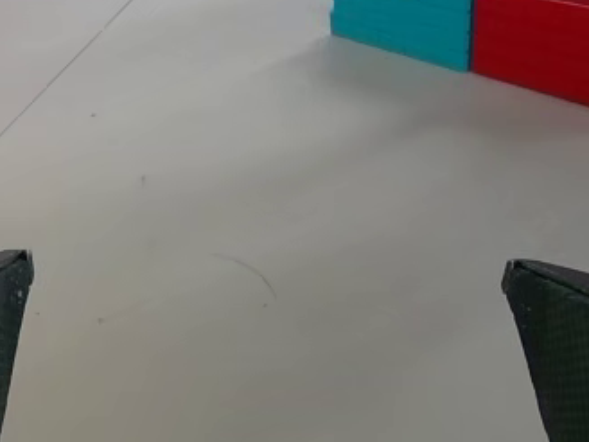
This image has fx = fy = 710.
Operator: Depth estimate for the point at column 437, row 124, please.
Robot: Roughly 10.8 in.
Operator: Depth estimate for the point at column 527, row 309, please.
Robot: Roughly 4.0 in.
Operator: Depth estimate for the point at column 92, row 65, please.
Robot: Roughly 14.8 in.
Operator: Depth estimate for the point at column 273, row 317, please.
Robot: Roughly 8.1 in.
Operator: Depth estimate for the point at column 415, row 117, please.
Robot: Roughly 11.1 in.
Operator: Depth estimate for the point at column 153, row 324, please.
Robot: Roughly 8.3 in.
